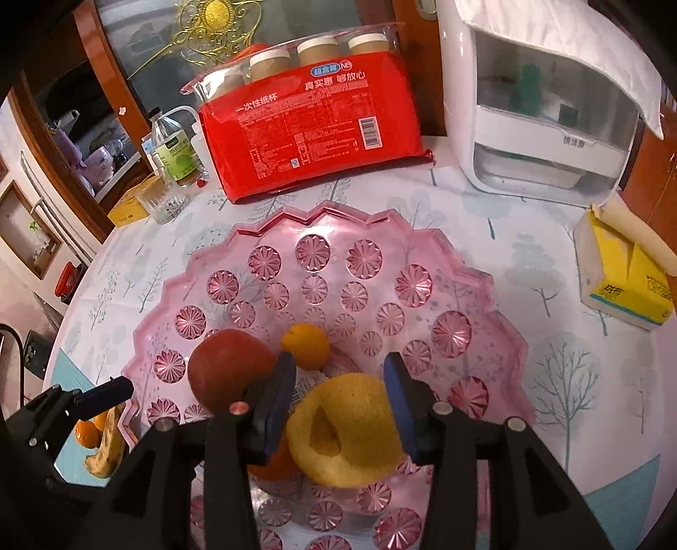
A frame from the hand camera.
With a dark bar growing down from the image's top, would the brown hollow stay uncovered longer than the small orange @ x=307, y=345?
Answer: yes
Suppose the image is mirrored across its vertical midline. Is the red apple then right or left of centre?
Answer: right
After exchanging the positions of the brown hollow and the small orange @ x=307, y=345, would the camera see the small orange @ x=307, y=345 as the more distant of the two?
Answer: no
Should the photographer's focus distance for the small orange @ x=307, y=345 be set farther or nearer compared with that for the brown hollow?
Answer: farther
